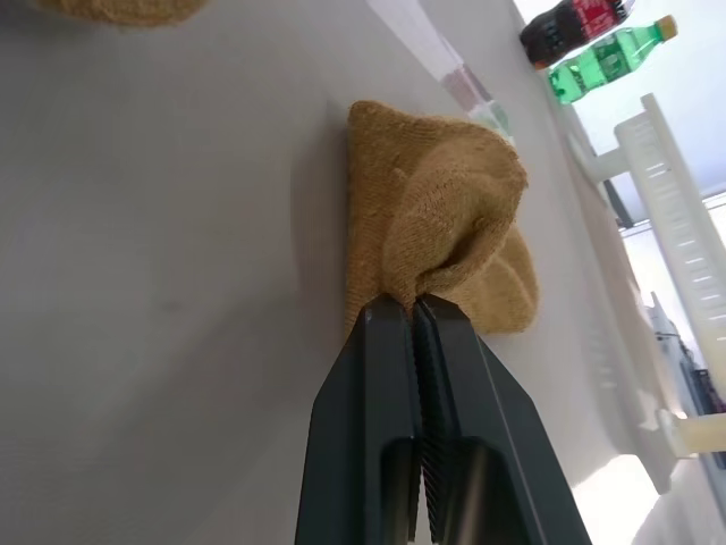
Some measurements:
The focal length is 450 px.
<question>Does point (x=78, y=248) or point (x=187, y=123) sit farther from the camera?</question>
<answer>point (x=187, y=123)</answer>
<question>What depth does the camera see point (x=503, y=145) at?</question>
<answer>12.1 cm</answer>
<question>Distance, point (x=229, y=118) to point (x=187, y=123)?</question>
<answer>1.2 cm</answer>
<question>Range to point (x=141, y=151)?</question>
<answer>8.1 cm</answer>
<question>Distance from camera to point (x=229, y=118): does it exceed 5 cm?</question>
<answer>yes</answer>
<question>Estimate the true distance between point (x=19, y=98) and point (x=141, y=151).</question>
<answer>1.9 cm</answer>
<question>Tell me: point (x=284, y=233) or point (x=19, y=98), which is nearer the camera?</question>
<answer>point (x=19, y=98)</answer>
